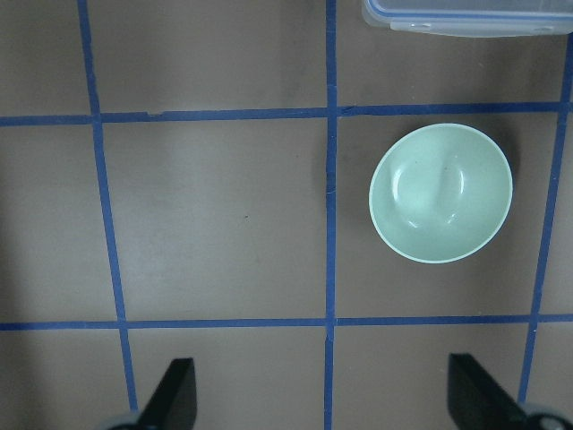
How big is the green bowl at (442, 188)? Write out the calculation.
Actual size: about 13.2 cm
Opposite edges: (369, 193), (511, 193)
Size in the image = 511 - 369 = 142 px
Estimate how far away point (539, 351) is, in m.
0.496
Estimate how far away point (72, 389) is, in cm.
52.0
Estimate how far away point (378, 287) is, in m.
0.478
